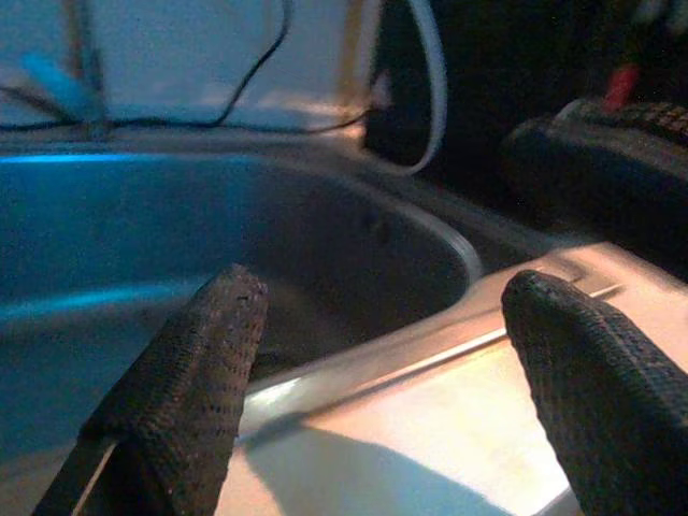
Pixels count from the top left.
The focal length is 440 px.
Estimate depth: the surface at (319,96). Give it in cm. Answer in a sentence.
It's about 60.8 centimetres away.
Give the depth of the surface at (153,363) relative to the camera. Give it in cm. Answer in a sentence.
I'd estimate 6.6 centimetres.
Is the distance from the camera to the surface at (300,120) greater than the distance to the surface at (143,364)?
yes
